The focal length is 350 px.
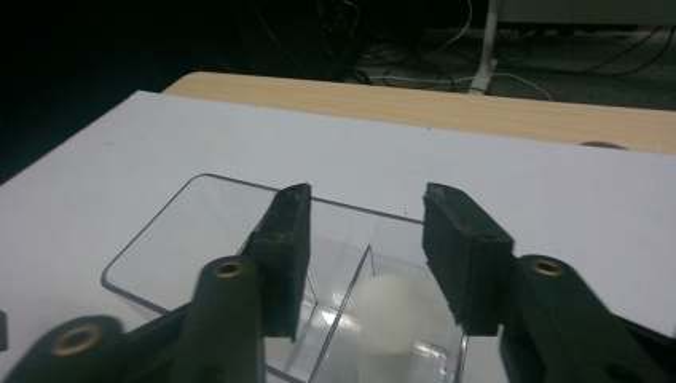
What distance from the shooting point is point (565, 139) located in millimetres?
312

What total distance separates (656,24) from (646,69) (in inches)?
7.56

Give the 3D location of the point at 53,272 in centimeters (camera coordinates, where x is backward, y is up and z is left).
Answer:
(-26.9, -6.4, 22.2)

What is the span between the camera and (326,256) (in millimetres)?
239

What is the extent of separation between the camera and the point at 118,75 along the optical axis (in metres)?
0.894

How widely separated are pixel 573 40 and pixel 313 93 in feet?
5.507

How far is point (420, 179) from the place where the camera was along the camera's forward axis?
0.908 feet

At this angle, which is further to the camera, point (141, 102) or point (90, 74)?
point (90, 74)

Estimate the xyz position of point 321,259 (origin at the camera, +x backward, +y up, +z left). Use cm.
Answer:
(-23.8, -4.7, 1.1)

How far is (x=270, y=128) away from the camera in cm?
36.2

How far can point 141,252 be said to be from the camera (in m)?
0.137

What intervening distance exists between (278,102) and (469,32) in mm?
1676

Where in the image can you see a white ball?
(396, 313)

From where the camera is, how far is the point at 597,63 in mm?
1420

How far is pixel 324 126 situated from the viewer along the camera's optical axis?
0.348 meters

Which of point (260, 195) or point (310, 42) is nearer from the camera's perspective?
point (260, 195)

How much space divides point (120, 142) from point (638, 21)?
163.1cm

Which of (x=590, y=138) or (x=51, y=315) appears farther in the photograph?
(x=590, y=138)
